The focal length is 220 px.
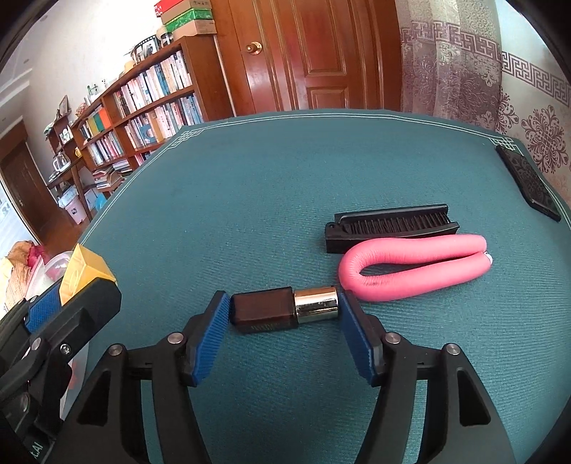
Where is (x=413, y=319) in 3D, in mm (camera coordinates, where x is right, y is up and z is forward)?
(76, -47, 104)

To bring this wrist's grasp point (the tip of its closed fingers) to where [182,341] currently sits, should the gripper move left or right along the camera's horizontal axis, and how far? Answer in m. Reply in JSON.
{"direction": "left", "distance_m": 0.039}

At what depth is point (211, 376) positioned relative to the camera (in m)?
0.104

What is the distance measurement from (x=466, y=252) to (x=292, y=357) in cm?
12.6

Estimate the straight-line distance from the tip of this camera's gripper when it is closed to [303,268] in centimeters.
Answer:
2.6

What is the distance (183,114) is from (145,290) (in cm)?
112.8

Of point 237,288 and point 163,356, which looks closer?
point 163,356

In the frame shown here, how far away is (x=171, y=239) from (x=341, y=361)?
176 mm

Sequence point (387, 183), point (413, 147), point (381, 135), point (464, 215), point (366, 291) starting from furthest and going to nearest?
point (381, 135), point (413, 147), point (387, 183), point (464, 215), point (366, 291)

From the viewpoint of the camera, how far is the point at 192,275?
15.7 cm

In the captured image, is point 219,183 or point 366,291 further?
point 219,183

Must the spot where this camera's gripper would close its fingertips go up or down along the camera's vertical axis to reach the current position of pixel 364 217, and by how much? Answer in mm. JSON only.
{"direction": "up", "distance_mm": 50}

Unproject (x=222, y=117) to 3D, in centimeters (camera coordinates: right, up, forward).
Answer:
(-29.7, 61.2, 96.1)

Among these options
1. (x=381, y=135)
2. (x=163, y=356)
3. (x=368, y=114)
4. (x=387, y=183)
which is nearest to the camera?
(x=163, y=356)

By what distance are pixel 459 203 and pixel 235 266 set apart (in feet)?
0.670

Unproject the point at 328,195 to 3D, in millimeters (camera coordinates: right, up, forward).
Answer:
(41, 37, 187)

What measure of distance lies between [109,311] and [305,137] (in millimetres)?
287

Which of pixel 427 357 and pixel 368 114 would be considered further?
pixel 368 114

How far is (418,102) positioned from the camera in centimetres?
34.6

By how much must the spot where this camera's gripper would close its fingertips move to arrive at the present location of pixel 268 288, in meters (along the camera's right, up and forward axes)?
(-0.009, 0.004, 0.009)

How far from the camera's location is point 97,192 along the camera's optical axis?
5.774ft

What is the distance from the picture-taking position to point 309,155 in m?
0.241

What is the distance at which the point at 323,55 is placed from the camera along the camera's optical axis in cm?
69.3

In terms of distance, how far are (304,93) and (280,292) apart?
1.030 metres

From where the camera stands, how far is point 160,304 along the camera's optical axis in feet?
0.470

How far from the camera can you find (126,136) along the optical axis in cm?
111.3

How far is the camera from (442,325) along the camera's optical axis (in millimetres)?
96
